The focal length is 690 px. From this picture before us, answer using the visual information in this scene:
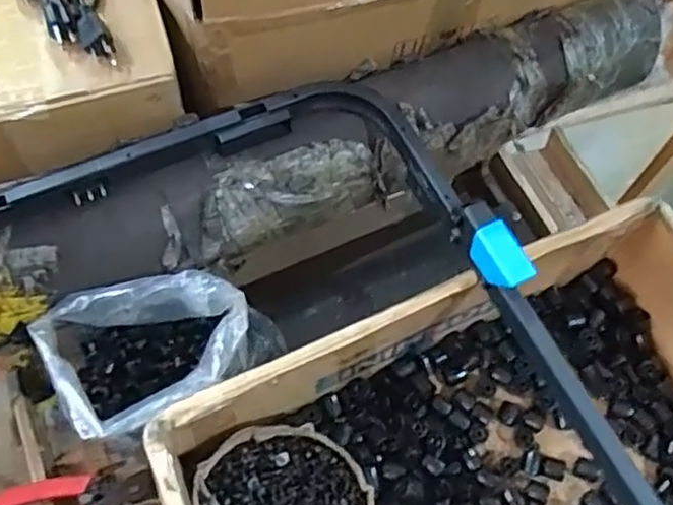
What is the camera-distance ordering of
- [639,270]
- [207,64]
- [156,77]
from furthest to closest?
[639,270] → [207,64] → [156,77]

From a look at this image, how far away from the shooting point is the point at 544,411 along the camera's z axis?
0.738 metres

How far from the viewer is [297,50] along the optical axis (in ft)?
2.210

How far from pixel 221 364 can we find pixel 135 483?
0.649ft

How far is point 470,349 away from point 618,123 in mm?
619

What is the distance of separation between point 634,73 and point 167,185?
0.554 metres

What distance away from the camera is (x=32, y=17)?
0.643m

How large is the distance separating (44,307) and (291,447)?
0.850ft

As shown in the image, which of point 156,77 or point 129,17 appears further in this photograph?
point 129,17

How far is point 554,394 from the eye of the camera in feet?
2.426

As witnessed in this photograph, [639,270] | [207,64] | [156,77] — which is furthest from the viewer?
[639,270]

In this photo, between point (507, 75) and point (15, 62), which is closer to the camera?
point (15, 62)

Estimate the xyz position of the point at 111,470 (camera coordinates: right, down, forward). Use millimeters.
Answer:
(-233, 225, 745)

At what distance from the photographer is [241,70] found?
0.682m

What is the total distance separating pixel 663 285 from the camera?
0.715 m

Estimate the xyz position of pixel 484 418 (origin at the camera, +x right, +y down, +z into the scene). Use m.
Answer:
(0.155, 0.172, 0.738)

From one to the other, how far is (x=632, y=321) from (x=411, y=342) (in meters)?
0.240

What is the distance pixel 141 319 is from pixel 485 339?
356 mm

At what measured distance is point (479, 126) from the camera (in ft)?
2.285

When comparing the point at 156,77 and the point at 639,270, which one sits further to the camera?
the point at 639,270

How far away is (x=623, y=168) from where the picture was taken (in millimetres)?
1244

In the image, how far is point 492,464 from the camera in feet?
2.388

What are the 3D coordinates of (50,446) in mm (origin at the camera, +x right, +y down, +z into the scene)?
(-304, 205, 766)
